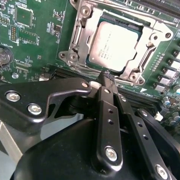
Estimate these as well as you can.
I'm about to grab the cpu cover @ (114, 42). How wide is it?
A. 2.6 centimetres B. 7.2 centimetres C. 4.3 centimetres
C
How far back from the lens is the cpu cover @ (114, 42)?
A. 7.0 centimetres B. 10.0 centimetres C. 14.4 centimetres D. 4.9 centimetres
C
